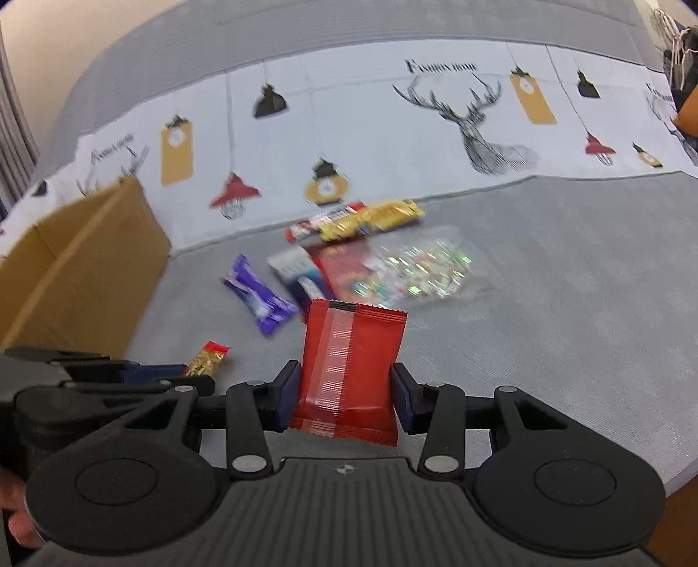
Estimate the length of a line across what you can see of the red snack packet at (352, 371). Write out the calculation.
Real size ≈ 5.7 cm
Endpoints: (343, 438), (362, 304)
Apparent size = sqrt((362 - 343)^2 + (438 - 304)^2) = 135 px
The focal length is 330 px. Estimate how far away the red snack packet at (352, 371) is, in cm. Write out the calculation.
Distance = focal length * real size / apparent size = 330 * 5.7 / 135 = 13.9 cm
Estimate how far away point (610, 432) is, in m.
0.151
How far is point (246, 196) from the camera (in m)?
0.427
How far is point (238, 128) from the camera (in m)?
0.439
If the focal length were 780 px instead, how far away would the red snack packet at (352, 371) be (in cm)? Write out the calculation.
Distance = focal length * real size / apparent size = 780 * 5.7 / 135 = 32.9 cm
